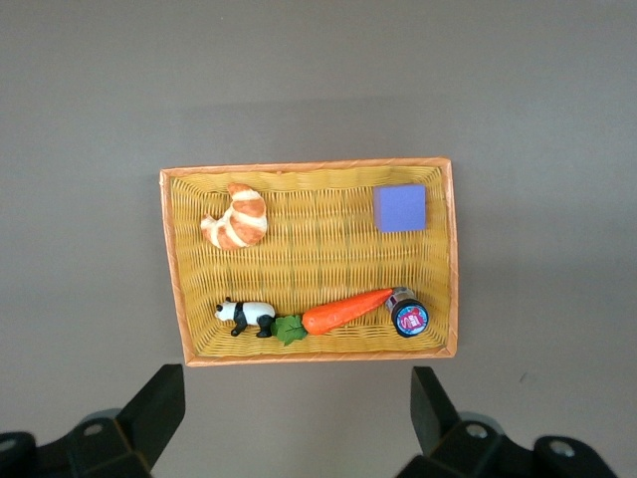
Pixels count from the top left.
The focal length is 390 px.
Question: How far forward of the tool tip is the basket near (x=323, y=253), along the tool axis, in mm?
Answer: 432 mm

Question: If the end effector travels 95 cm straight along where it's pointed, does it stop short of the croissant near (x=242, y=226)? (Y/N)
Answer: N

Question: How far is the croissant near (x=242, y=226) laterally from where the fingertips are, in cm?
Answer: left 10.1 cm

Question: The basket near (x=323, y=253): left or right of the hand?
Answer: right

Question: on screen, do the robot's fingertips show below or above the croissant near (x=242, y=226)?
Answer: below

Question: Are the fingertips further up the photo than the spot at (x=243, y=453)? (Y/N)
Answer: Y

